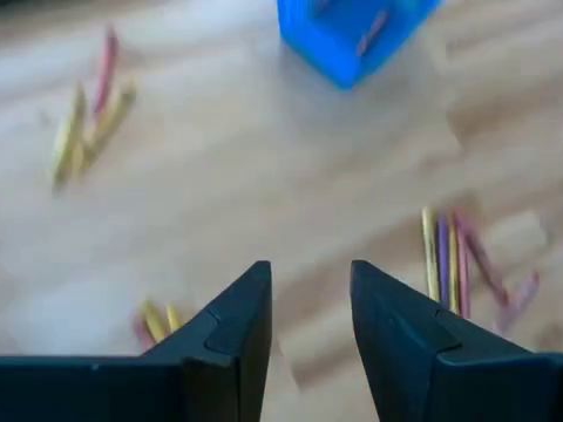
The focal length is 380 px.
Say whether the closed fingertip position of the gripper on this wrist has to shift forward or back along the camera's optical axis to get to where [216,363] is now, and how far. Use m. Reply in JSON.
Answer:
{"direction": "back", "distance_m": 0.063}

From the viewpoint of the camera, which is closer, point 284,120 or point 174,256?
point 174,256

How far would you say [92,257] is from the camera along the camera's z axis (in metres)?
0.30

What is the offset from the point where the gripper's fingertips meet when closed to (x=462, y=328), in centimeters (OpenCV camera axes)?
(2.3, 0.1, -4.3)

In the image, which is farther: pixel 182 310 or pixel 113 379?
pixel 182 310

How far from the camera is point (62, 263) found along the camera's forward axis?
294 millimetres

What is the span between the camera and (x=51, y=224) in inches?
11.82

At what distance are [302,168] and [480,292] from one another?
7.79 inches

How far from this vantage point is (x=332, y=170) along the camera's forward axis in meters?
0.35

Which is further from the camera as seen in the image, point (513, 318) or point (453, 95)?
point (453, 95)

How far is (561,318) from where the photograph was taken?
35.0cm

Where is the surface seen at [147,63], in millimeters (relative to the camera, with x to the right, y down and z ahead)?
(-124, -136, 351)

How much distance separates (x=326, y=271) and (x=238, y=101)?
0.18m

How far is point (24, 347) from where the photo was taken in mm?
274

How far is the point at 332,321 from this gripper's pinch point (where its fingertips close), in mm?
221

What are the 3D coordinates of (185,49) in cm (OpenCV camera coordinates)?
(-9.1, -15.4, 36.1)

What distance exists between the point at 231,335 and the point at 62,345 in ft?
0.91

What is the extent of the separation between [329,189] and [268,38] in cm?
16.6

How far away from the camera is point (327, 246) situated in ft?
1.09

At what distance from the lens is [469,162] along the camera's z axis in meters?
0.38

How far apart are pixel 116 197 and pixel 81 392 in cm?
30.5

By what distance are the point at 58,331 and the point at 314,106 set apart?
11.43 inches

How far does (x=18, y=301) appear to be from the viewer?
28.2 centimetres

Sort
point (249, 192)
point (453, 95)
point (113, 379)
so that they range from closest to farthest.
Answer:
point (113, 379) < point (249, 192) < point (453, 95)

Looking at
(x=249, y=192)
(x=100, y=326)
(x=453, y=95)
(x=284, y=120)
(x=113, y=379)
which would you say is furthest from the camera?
(x=453, y=95)

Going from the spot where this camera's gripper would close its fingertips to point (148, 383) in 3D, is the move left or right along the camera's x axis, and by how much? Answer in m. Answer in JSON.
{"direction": "left", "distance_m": 0.022}

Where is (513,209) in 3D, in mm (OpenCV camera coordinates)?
(228, -2, 373)
